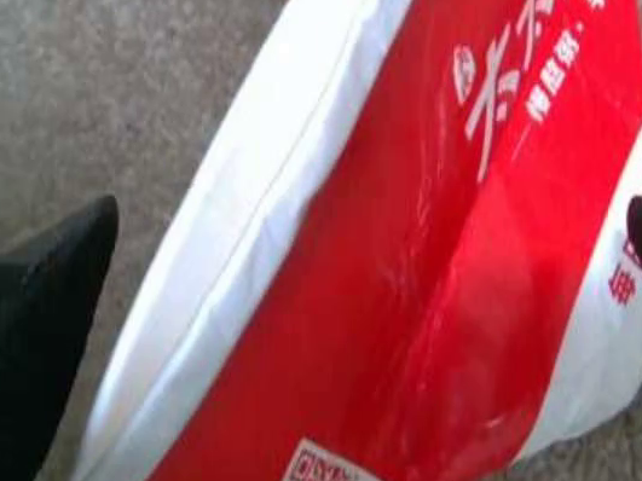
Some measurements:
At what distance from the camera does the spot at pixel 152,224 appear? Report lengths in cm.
around 15.8 cm
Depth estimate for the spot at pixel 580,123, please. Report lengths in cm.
around 14.4 cm
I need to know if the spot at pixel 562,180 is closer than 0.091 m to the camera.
no
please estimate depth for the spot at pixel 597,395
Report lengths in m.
around 0.140 m
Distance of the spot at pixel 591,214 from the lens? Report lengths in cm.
around 14.0 cm
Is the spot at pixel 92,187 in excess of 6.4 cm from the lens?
yes
